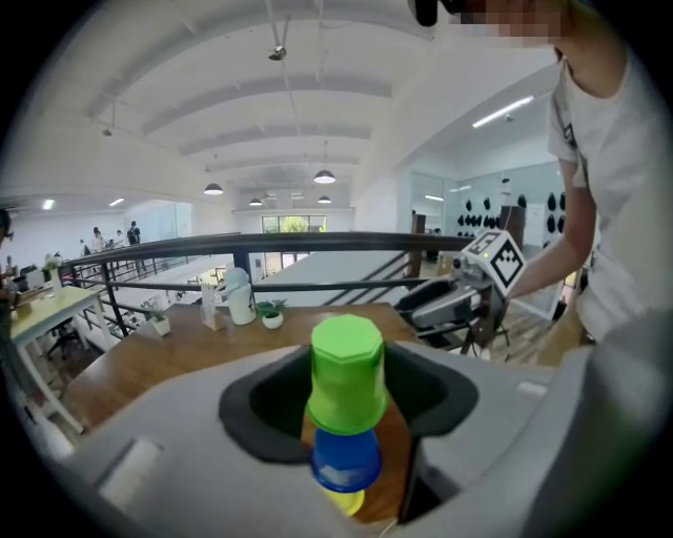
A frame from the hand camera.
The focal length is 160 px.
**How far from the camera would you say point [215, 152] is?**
Maybe 300.1 centimeters.

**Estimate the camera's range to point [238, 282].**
Maybe 44.0 centimeters.

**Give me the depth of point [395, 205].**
Maybe 294.6 centimeters.

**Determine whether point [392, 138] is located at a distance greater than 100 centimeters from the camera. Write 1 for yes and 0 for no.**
1

